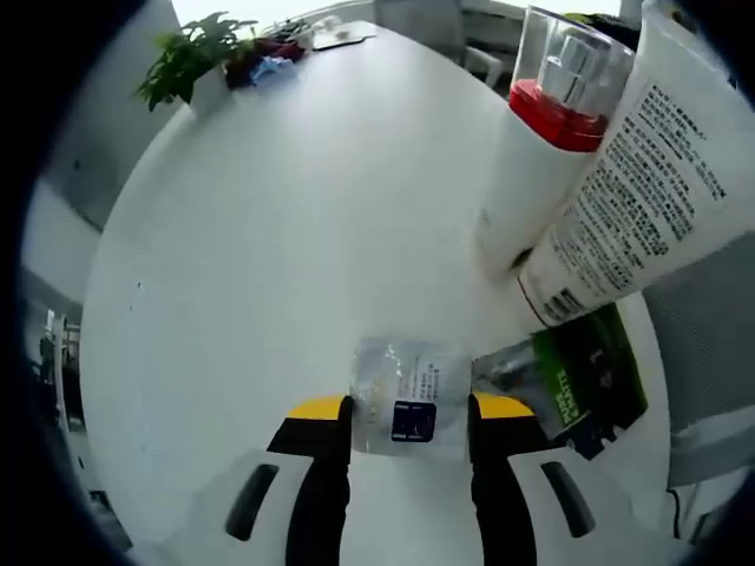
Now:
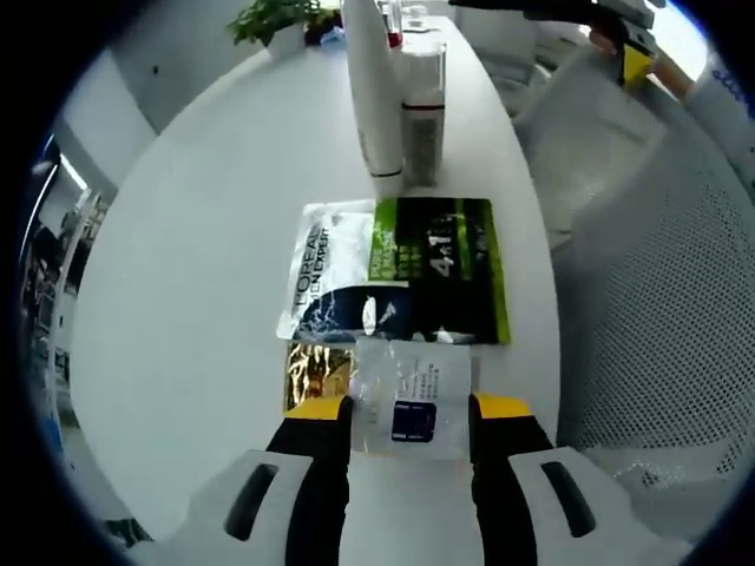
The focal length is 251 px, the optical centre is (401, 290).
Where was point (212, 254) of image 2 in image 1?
hidden
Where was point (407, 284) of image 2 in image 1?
[588, 411]
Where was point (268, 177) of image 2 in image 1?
[332, 329]
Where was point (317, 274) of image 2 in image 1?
hidden
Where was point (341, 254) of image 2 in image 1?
hidden
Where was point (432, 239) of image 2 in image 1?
[591, 359]
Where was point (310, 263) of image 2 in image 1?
hidden
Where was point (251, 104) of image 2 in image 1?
[203, 184]
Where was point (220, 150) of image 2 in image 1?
[195, 274]
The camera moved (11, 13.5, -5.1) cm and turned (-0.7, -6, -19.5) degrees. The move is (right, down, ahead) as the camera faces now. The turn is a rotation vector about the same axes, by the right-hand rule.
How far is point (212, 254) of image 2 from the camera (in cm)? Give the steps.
Same point in image 1: hidden, so can't triangulate
Depth by eye ≈ 19.7 cm
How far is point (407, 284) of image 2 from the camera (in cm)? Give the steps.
Same point in image 1: (588, 411)
Lens distortion: too large to triangulate
Depth by eye ≈ 16.9 cm
